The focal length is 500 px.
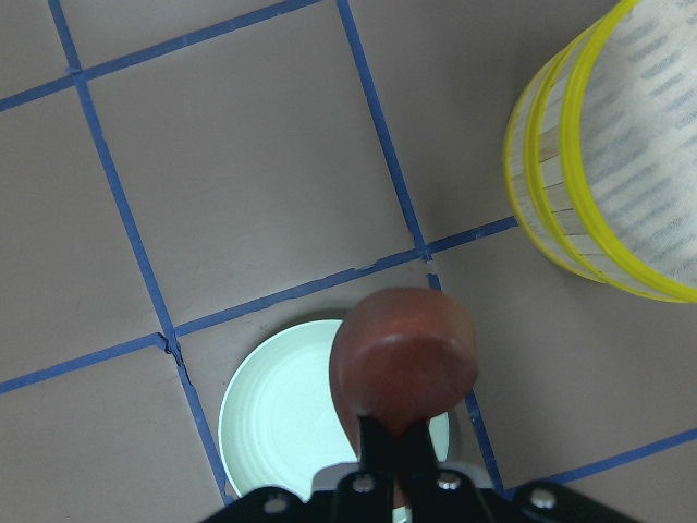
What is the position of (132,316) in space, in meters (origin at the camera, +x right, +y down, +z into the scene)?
(-0.199, 0.048, 0.458)

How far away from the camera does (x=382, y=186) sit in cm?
44.9

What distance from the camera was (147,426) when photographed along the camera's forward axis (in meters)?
0.465

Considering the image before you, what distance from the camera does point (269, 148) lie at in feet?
1.468

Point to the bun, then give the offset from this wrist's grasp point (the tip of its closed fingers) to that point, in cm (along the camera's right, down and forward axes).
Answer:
[405,355], offset (0.4, -2.9, -0.6)

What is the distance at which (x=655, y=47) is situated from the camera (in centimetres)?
34.5

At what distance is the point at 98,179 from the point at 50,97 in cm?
8.3

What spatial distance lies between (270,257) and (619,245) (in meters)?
0.277

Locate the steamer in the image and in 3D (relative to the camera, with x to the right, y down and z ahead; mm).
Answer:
(567,184), at (135, -49, 316)

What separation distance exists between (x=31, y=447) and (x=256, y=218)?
0.983 ft

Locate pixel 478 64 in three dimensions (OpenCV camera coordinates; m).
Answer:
(0.111, -0.174, 0.442)

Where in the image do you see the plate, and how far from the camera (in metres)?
(272, 409), 0.459 metres

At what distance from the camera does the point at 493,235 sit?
1.481 feet

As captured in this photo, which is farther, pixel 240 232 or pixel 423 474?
pixel 240 232

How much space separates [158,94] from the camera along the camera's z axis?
44.5 centimetres

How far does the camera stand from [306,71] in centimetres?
44.3

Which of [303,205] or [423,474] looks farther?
[303,205]

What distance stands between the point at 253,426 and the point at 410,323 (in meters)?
0.346

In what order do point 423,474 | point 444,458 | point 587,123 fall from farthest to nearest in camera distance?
point 444,458
point 587,123
point 423,474

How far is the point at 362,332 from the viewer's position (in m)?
0.161
